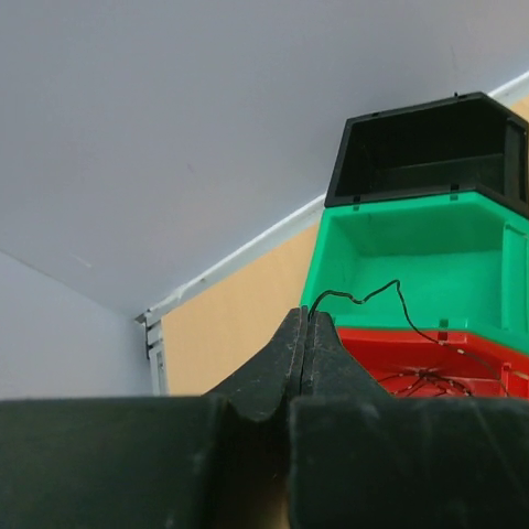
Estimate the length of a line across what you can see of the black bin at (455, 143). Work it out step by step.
Real span ≈ 18.2 cm
Opposite edges: (340, 146), (527, 156)
Apparent span = √((527 - 340)² + (156 - 146)²) = 187 px
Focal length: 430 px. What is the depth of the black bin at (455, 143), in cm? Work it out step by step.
Depth = focal length × real span / apparent span = 430 × 18.2 / 187 = 41.9 cm
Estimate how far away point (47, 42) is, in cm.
33.4
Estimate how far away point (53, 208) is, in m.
0.437
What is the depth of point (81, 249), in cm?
48.3
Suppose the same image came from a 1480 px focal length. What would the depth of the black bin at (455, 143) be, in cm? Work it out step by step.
Depth = focal length × real span / apparent span = 1480 × 18.2 / 187 = 144.0 cm
